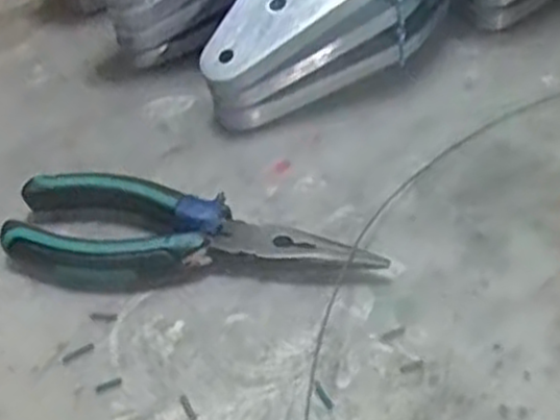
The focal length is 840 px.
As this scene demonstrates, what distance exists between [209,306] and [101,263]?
0.049m

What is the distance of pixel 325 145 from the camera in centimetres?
41.6

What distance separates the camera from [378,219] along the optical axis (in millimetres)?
374

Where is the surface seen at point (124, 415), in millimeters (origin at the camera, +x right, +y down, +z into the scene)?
(-57, 75, 308)

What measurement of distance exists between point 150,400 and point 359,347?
0.270 ft

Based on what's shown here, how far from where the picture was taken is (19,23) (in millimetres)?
514

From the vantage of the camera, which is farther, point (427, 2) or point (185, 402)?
point (427, 2)

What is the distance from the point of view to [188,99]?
0.446m

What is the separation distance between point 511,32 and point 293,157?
16.6 cm

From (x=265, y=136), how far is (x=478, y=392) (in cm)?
17.6

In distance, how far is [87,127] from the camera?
43.3 cm

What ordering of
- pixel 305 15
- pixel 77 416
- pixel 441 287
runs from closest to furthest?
pixel 77 416 < pixel 441 287 < pixel 305 15

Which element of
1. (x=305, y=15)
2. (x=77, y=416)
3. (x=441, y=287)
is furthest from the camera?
(x=305, y=15)

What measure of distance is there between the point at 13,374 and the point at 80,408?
0.113 ft

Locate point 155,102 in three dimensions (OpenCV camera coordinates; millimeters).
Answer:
(-66, -57, 444)

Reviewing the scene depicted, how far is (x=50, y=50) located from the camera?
1.610ft

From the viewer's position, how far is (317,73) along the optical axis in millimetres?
421

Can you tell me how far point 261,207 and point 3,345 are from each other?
0.125 m

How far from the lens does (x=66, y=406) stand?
0.310 meters

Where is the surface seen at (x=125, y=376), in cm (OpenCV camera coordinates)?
(-5.9, 6.4, 32.0)

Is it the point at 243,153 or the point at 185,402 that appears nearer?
the point at 185,402

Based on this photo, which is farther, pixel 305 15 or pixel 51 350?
pixel 305 15

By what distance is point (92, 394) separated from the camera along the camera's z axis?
314 mm
